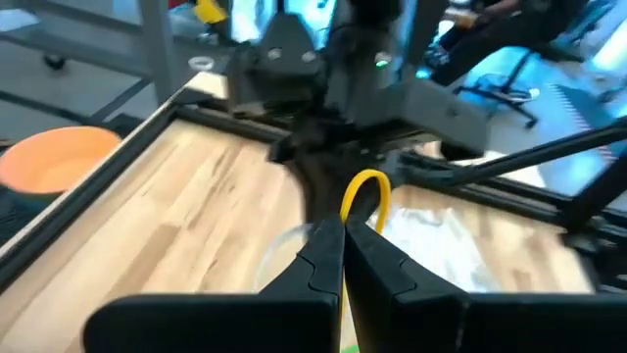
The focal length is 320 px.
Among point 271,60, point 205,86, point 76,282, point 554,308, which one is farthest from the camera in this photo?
point 205,86

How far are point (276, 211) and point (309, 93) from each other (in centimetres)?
31.4

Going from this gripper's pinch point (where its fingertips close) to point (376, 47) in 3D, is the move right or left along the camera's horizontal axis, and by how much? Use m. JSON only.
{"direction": "right", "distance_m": 0.028}

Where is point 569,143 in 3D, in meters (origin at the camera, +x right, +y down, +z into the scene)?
(0.373, -0.052, 0.461)

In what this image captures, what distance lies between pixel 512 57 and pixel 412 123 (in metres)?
3.88

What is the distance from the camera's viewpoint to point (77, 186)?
0.42 metres

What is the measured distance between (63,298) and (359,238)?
39.6cm

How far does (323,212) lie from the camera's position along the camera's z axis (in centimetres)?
19.0

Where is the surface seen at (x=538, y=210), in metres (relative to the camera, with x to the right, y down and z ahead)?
(0.395, 0.055, 0.558)

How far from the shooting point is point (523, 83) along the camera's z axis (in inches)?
116.39

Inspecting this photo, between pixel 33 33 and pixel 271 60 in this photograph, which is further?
pixel 33 33

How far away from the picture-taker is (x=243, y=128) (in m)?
0.58

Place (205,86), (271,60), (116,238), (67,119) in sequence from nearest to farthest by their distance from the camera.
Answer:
(271,60) → (116,238) → (205,86) → (67,119)

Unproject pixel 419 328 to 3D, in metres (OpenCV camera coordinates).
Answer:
(0.016, 0.023, 0.048)

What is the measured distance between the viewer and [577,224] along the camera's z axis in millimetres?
537

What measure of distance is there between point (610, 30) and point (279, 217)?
4469 millimetres

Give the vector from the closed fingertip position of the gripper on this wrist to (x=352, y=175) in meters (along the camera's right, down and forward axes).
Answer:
(0.011, -0.022, 0.078)

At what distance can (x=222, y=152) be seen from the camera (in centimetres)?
54.5

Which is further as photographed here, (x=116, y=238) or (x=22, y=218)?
(x=22, y=218)

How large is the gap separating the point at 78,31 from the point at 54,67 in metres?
0.58

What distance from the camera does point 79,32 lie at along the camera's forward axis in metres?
1.66

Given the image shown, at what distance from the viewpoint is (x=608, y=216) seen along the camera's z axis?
1.862 feet

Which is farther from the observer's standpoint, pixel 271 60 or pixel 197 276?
pixel 197 276

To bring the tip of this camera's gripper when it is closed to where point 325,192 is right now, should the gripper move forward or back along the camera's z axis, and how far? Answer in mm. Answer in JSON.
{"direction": "forward", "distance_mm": 79}

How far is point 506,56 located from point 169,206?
12.339 ft

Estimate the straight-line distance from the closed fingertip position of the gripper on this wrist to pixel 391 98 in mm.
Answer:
62

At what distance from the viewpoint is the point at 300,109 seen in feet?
0.65
